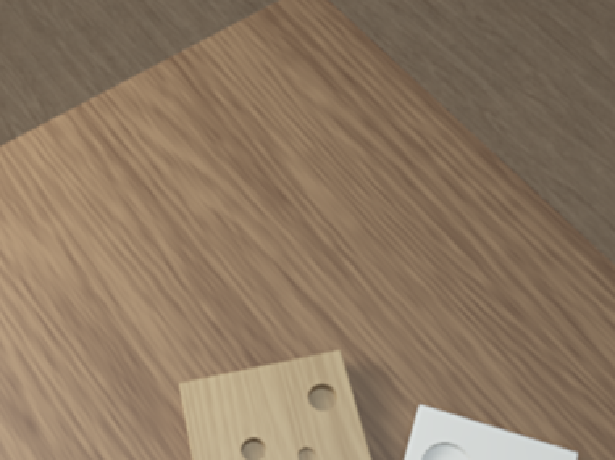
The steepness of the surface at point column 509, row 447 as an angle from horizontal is 0°.
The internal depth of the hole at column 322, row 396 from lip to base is 0.8 cm.
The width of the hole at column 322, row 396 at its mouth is 1.6 cm.
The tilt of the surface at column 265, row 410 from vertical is 90°.
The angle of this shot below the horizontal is 57°.
